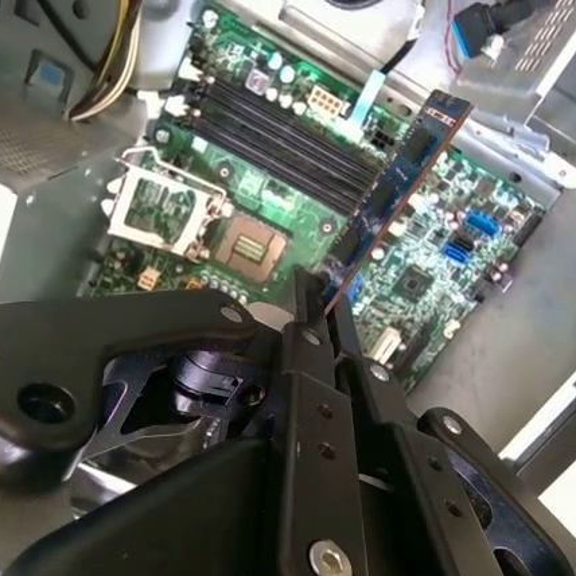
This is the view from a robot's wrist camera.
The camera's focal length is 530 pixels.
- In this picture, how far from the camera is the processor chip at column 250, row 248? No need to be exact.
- around 14 in
